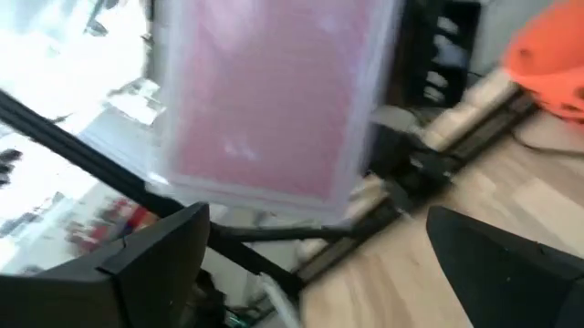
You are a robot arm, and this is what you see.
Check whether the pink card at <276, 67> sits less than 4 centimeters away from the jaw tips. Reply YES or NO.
NO

